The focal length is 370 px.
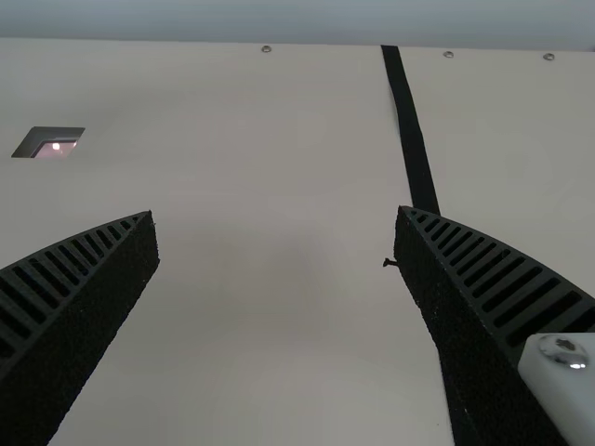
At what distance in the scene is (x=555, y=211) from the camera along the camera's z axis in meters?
0.344

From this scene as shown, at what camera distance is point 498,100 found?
0.446m

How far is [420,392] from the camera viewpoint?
9.81 inches

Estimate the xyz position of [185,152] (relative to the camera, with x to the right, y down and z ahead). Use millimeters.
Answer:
(-120, -74, 387)

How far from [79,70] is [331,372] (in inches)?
19.42

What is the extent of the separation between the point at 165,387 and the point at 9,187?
0.267m

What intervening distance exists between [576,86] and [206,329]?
53.2 centimetres

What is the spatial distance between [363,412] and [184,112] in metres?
0.362

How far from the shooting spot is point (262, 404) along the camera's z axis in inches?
9.62

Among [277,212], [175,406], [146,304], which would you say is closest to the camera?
[175,406]

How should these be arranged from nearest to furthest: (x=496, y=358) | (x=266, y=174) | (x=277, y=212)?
1. (x=496, y=358)
2. (x=277, y=212)
3. (x=266, y=174)

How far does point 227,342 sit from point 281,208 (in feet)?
0.429

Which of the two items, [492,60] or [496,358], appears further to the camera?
[492,60]

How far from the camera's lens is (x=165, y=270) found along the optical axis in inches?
11.95

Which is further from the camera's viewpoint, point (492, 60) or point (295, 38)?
point (295, 38)

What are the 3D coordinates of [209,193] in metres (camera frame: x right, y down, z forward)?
(-0.086, -0.028, 0.354)

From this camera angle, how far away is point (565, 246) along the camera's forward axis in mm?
320

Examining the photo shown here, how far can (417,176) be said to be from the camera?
14.54 inches

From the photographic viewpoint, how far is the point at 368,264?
30.9cm

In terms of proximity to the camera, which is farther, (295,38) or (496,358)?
(295,38)

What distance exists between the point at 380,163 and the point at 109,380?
30.4 cm

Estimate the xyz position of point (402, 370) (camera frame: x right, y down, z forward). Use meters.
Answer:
(0.074, 0.105, 0.258)

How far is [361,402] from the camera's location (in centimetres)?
24.5
